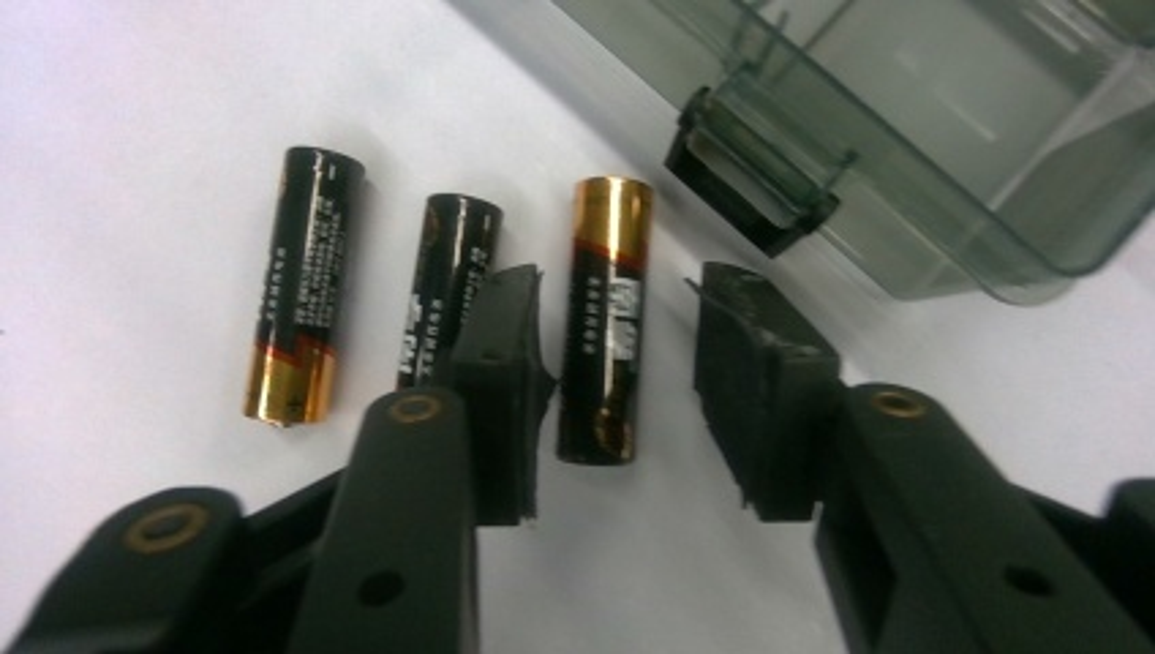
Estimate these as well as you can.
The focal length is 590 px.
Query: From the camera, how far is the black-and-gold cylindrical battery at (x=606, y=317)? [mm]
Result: 102
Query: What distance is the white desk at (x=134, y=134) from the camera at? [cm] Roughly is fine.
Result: 12
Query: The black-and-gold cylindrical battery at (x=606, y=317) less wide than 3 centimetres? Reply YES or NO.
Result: YES
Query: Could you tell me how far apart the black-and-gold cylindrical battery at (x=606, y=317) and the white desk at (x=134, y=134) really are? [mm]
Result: 104
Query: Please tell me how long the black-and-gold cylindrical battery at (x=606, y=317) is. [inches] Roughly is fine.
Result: 2
